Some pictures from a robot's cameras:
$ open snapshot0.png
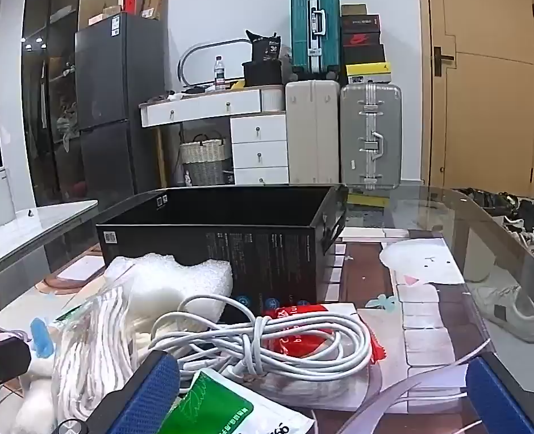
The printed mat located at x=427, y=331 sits 21 cm from the camera.
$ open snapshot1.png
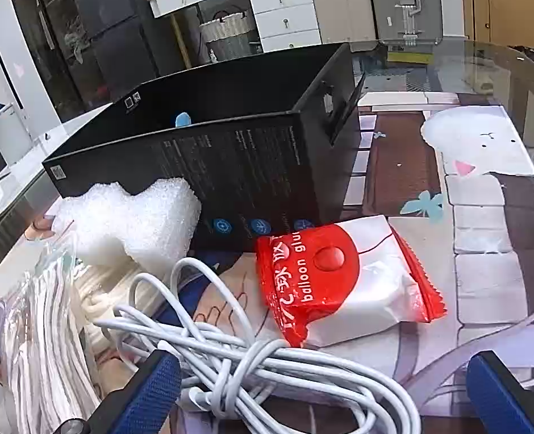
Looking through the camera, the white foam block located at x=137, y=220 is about 15 cm away.
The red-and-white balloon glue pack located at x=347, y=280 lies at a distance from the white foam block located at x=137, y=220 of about 9 cm.
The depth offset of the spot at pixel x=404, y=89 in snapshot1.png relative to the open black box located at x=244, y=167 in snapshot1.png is 18 cm.
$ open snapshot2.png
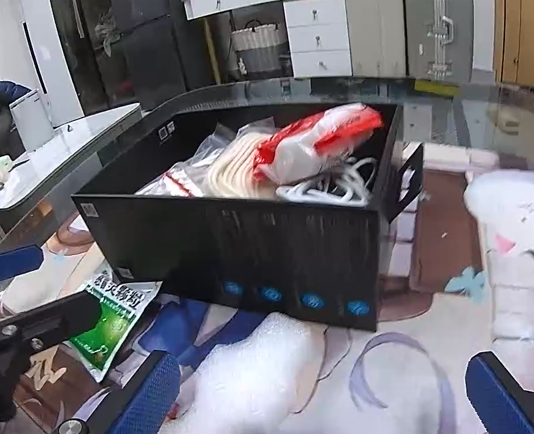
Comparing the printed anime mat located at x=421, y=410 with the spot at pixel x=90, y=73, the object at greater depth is the spot at pixel x=90, y=73.
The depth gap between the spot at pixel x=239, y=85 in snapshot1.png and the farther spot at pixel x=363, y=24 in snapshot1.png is 135 cm.
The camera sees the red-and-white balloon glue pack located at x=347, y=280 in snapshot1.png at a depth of 12 cm.
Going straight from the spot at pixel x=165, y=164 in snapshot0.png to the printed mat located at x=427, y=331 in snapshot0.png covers 249 cm.
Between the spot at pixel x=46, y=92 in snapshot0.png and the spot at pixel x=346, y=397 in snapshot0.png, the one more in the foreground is the spot at pixel x=346, y=397 in snapshot0.png.
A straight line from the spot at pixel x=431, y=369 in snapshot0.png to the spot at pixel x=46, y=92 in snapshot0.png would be 326 cm long.
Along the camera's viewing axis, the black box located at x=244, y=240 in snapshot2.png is 15 cm out.
